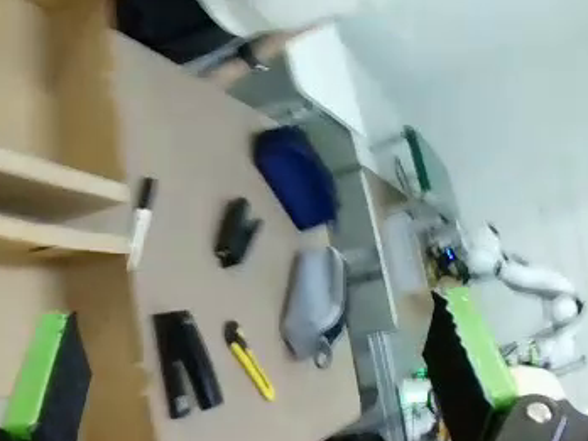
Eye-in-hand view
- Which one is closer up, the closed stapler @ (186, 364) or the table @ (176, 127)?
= closed stapler
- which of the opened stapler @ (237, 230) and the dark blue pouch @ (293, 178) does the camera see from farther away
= dark blue pouch
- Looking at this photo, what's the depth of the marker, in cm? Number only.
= 70.4
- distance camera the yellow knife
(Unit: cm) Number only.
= 81.7
